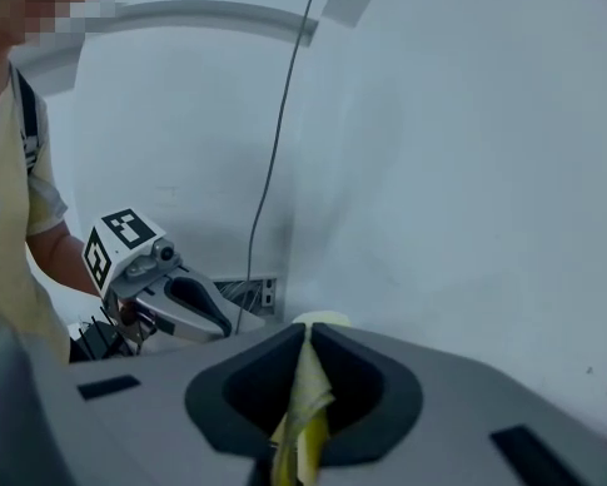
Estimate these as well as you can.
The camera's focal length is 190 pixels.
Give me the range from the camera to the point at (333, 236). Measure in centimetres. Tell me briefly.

About 51.3 cm.

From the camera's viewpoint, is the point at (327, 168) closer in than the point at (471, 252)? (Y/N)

N

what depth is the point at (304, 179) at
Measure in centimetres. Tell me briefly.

Looks like 51.4 cm.

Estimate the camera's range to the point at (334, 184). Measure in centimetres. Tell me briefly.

The camera is 49.1 cm from the point at (334, 184).

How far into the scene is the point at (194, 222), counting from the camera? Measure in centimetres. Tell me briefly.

50.7 cm or so.

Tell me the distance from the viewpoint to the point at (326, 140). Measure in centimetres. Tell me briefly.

I'd estimate 47.5 cm.

